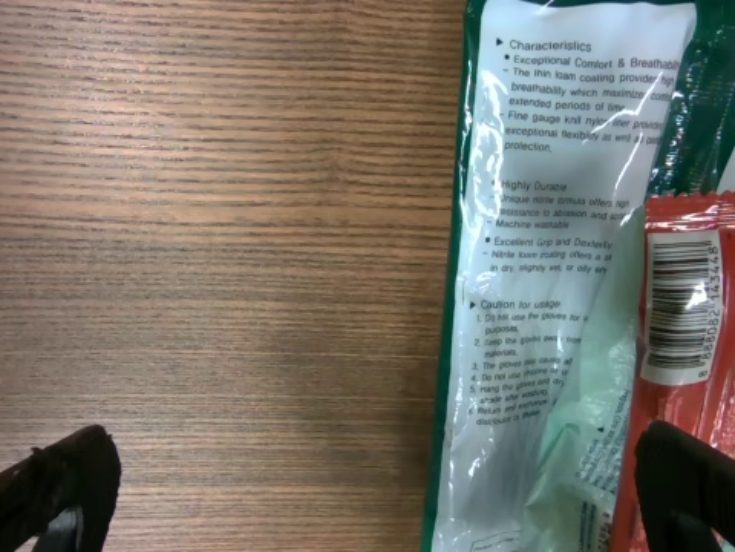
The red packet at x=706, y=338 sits 4.0 in from the camera.
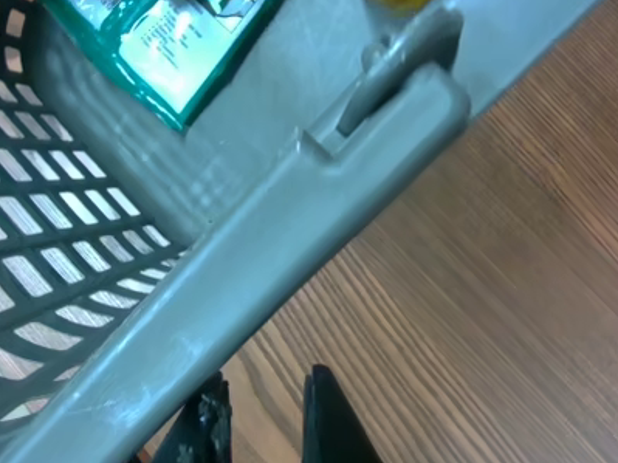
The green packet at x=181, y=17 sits 12.3 in from the camera.
